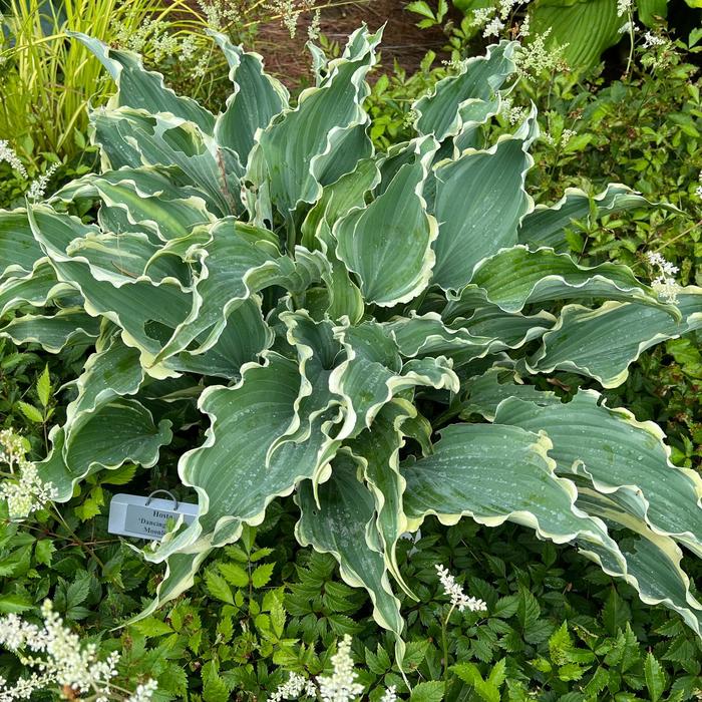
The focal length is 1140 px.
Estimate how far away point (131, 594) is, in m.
1.091
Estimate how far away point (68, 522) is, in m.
1.109
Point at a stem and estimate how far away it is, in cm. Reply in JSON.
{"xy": [445, 645], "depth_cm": 100.8}
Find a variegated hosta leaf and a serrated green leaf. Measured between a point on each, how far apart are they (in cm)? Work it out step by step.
Variegated hosta leaf: at (548, 282), depth ≈ 104.3 cm
Serrated green leaf: at (44, 387), depth ≈ 109.7 cm
Difference across the image ≈ 48.4 cm
Depth difference = 109.7 − 104.3 = 5.4 cm
Straight-line distance = √(difference across the image² + depth difference²) = √(48.4² + 5.4²) = 48.7 cm
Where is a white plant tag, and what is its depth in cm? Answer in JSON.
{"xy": [146, 514], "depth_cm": 107.9}
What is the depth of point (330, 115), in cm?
120.7
